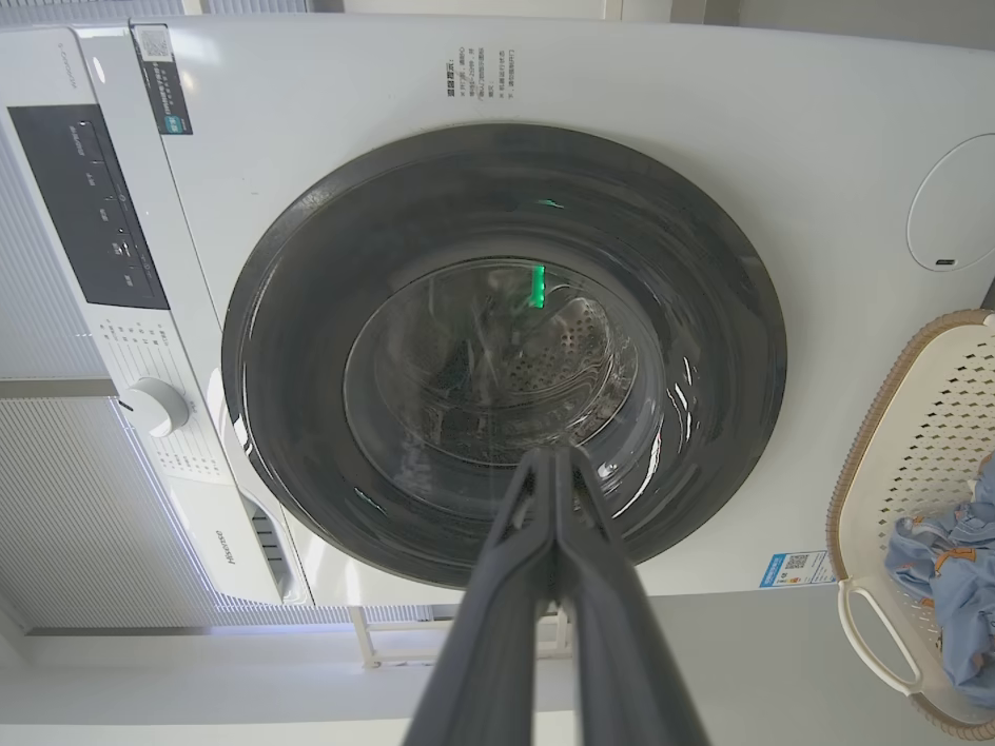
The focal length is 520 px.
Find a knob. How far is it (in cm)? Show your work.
Location: (154, 406)
Endpoints: (139, 379), (170, 432)
Span in pixels = √((170 − 139)² + (432 − 379)²) = 61 px
Actual span ≈ 5.2 cm
Distance from the camera = focal length × actual span / span in pixels = 520 × 5.2 / 61 = 44.3 cm
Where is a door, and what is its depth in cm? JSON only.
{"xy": [708, 315], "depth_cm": 39.3}
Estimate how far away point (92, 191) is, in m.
0.35
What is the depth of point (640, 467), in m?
0.49
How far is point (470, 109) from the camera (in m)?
0.34
